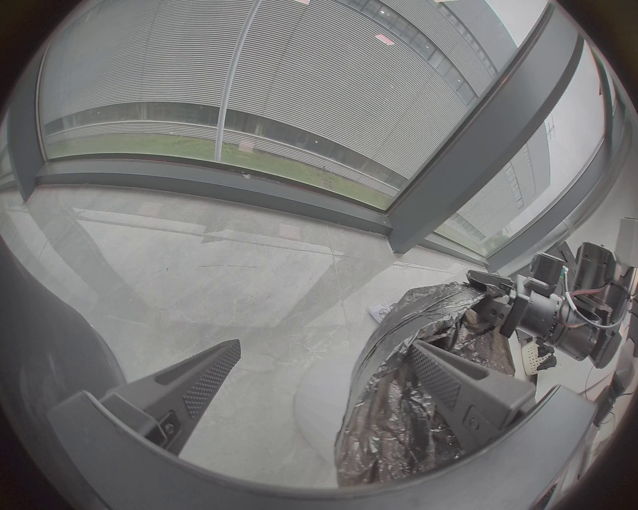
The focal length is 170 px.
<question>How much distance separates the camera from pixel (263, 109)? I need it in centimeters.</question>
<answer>Somewhere near 31.1 cm.</answer>
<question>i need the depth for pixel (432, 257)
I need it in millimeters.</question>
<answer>737 mm or so.</answer>
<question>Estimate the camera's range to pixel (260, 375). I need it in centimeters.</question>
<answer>Roughly 24.3 cm from the viewpoint.</answer>
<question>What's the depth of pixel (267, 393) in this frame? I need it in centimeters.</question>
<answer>I'd say 23.0 cm.</answer>
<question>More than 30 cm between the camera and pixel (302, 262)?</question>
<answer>Yes.</answer>
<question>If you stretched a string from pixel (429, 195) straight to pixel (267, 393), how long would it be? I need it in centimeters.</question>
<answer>About 65.4 cm apart.</answer>
